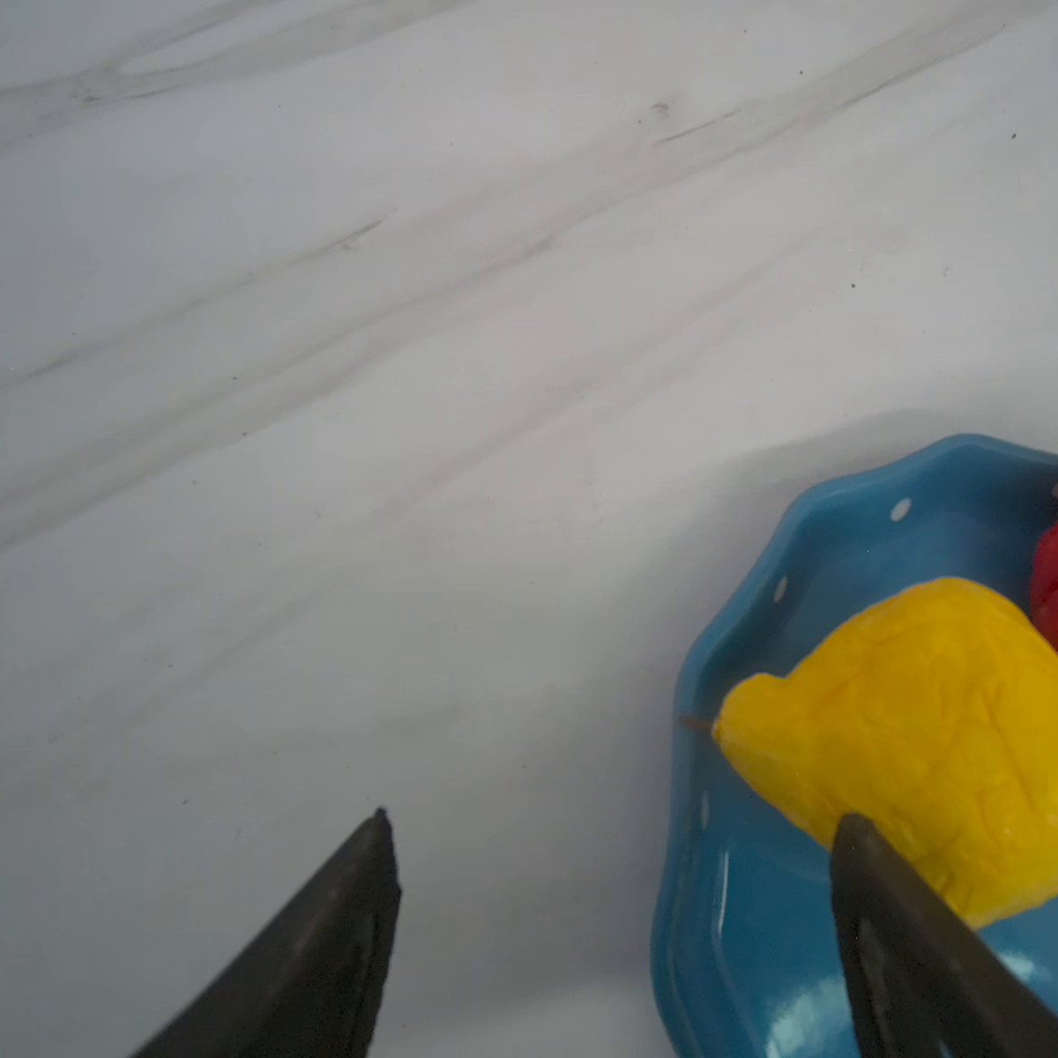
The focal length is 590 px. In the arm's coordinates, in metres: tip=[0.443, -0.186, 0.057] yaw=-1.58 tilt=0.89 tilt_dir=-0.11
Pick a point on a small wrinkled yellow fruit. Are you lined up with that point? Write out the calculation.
Small wrinkled yellow fruit: pixel (914, 743)
Going straight down, the gripper lands at: (593, 834)
Gap right in the image ~ 0.046 m
Gap up in the image ~ 0.014 m
Image right, in the arm's axes = (cos(yaw), sin(yaw)) = (cos(-1.58), sin(-1.58)) = (-0.009, -1.000)
Image up, in the arm's axes = (-sin(yaw), cos(yaw)) = (1.000, -0.009)
Move = gap right * image right + gap up * image up = 0.046 * (-0.009, -1.000) + 0.014 * (1.000, -0.009) = (0.014, -0.046) m
Goal = tip + move = (0.443, -0.186) + (0.014, -0.046) = (0.457, -0.232) m
Distance to move = sqrt(0.014**2 + (-0.046)**2) = 0.048 m
Lined up (within 0.02 m)? 0.048 >= 0.02, so no
